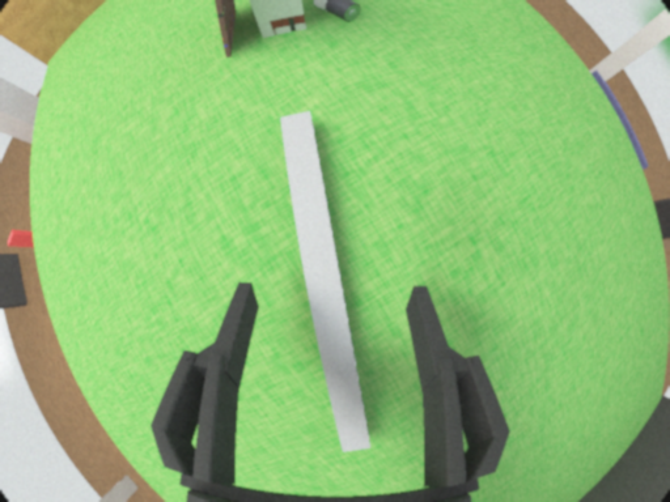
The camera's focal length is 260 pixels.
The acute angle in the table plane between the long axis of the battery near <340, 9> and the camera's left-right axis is 48 degrees.
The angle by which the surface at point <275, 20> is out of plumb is 0 degrees.
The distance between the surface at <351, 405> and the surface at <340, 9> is 37.3 cm.
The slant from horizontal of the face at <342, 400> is 0 degrees.
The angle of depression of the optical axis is 88 degrees.
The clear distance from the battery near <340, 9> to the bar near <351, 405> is 14.2 cm.
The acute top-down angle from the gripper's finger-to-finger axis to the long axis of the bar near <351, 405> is 79 degrees.
